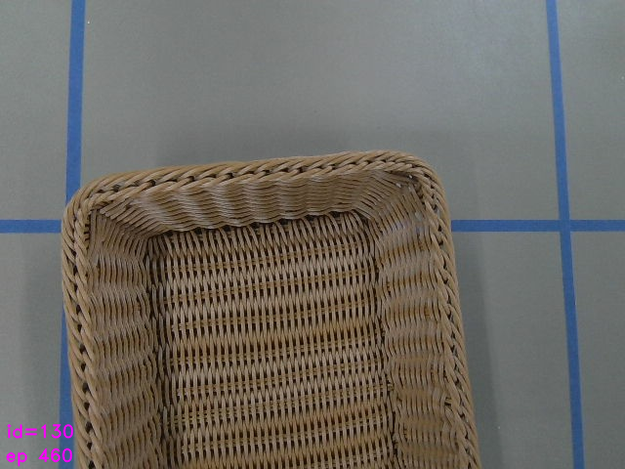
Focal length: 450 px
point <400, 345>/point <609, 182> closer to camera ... Point <400, 345>
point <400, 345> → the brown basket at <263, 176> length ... 6 inches
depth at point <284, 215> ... 14 inches
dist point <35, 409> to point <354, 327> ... 9 inches
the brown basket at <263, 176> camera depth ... 12 inches
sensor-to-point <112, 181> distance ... 11 inches
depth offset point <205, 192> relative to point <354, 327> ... -2 inches
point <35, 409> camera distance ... 13 inches
